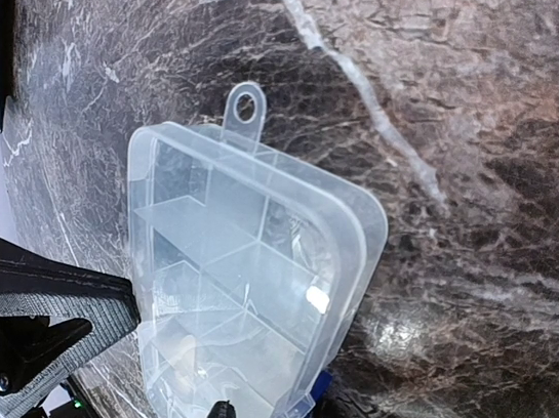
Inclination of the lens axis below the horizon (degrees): 48
